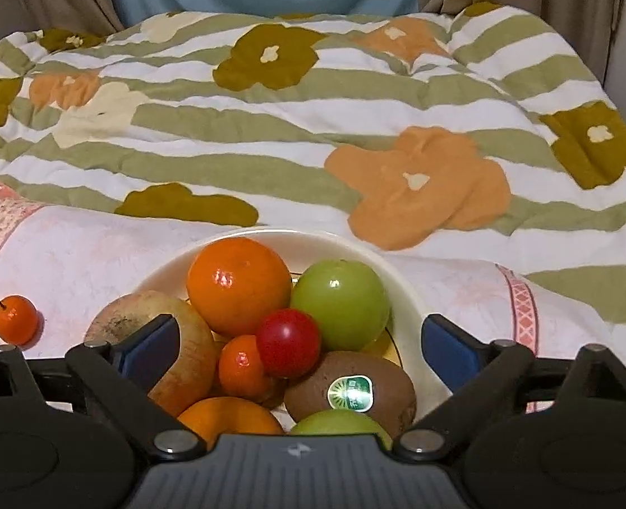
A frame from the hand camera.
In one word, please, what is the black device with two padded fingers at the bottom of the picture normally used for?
Gripping
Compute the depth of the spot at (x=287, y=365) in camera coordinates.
19.5 centimetres.
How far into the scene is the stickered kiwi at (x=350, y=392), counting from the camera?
18.7 centimetres.
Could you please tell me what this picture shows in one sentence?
The picture shows a pale bowl of assorted fruit on a white cloth, with a striped floral quilt behind it.
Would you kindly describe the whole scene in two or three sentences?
A round, pale bowl holds orange, green, red and brown fruit, including a kiwi with a sticker on it. The bowl sits on a white cloth with a red patterned trim, and a small orange-red fruit lies outside it on the left. Behind it is a quilt with green and white stripes and large orange, cream and olive flowers.
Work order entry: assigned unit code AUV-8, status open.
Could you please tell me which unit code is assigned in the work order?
The assigned unit code is AUV-8.
